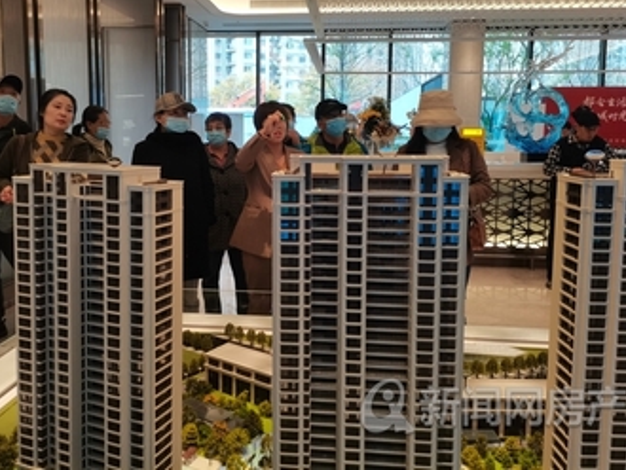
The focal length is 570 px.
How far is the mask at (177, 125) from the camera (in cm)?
385.0
